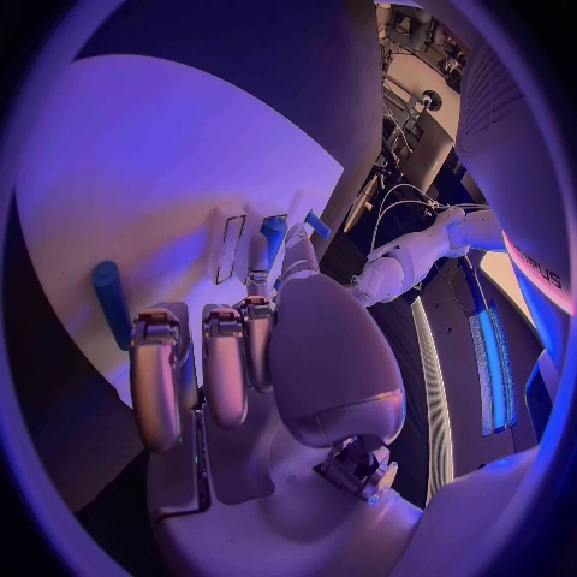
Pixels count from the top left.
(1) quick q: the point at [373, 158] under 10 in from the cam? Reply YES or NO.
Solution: NO
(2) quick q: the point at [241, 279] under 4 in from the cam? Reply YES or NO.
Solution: NO
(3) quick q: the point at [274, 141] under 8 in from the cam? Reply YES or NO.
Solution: YES
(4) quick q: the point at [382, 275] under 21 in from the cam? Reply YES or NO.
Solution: YES
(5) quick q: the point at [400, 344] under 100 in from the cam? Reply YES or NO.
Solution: YES
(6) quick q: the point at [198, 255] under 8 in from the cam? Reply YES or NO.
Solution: YES
